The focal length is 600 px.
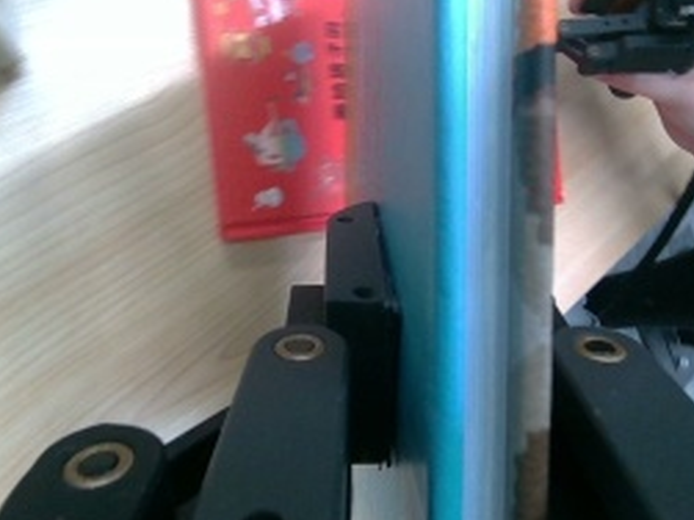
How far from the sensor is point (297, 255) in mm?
331

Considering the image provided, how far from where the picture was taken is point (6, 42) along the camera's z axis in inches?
9.21

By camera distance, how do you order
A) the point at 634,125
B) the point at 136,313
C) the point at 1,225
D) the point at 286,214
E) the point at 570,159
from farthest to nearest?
the point at 634,125 > the point at 570,159 > the point at 286,214 > the point at 136,313 > the point at 1,225

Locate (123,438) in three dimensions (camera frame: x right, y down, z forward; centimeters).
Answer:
(-2.3, 1.8, 6.3)

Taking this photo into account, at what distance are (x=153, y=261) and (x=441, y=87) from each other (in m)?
0.254

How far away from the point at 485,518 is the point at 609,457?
1.4cm

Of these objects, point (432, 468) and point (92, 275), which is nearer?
point (432, 468)

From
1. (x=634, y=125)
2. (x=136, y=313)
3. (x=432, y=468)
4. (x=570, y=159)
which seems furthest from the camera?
(x=634, y=125)

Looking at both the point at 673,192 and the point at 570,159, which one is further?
the point at 673,192

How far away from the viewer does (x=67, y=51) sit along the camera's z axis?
0.273 meters

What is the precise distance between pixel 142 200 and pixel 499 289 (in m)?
0.258

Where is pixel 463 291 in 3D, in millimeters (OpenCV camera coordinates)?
(12, 3, 61)

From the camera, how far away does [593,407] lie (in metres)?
0.064

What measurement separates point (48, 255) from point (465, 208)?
25.6cm

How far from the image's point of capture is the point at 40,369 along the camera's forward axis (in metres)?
0.269

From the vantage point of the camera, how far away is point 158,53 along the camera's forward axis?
0.964 ft

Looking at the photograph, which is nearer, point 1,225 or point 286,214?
point 1,225

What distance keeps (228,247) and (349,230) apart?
0.218 m

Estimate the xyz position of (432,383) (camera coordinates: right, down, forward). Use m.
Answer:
(0.009, 0.013, 0.064)

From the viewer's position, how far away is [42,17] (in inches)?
10.56

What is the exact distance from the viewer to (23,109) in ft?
0.869

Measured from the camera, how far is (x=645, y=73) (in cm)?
34.8
